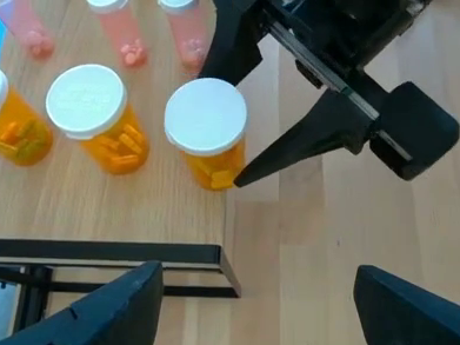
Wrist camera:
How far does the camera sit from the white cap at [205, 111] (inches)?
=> Maybe 8.4 in.
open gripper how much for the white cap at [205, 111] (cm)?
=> About 4.6 cm across.
